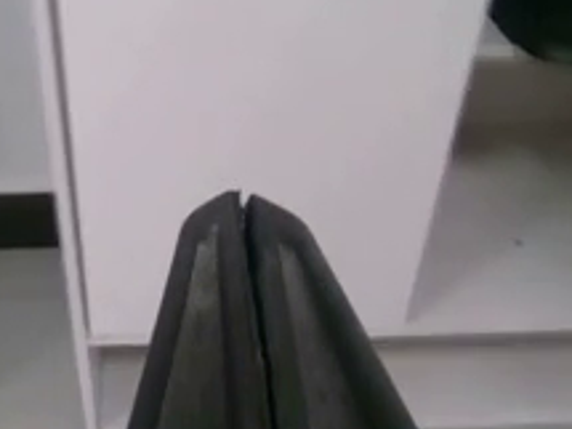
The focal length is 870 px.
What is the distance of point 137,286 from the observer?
601 millimetres

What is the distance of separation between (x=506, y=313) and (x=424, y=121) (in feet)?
0.688

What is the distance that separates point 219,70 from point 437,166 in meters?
0.158

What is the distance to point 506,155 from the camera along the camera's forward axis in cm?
83.7

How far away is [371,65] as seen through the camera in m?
0.519

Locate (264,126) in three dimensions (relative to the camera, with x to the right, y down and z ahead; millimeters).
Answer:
(-14, -53, 535)

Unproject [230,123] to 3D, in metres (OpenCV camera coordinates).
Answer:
(-0.035, -0.054, 0.530)

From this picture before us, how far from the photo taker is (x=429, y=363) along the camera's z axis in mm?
778

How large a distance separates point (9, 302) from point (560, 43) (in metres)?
0.553

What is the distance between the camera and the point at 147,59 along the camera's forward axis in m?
0.496

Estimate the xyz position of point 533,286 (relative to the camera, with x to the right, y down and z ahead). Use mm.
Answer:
(193, 58, 711)

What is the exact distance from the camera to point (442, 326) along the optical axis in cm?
67.5

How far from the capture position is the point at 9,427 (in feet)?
2.360

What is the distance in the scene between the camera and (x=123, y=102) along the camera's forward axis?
51.1 centimetres

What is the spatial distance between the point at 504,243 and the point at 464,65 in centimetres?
25.7

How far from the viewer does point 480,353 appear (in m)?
0.783

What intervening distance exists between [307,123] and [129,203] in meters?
0.125
